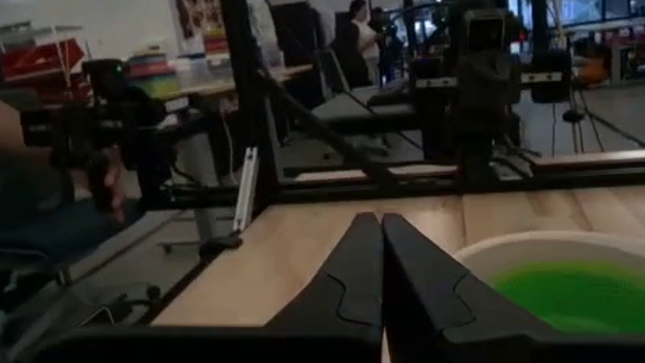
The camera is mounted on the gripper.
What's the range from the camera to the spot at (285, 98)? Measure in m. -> Somewhere near 0.76 m.
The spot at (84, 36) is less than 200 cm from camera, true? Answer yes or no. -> No
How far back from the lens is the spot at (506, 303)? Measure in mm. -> Maybe 66 mm.
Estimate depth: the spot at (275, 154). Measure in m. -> About 0.80 m.
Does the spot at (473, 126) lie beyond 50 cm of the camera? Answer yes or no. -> Yes
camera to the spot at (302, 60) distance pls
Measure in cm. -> Somewhere near 380 cm.
